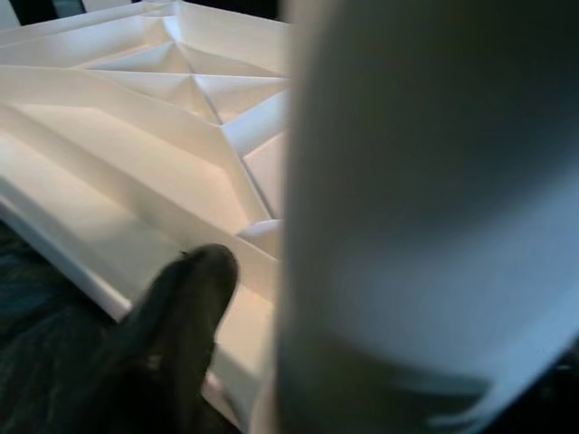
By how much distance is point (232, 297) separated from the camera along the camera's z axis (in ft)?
0.313

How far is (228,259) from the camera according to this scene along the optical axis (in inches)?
3.81

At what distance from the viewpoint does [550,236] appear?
110mm

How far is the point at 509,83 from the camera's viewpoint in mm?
112

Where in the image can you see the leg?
(425,227)

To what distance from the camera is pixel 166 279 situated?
0.250 feet

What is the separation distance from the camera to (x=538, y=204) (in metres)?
0.110

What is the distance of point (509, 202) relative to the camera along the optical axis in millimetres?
112
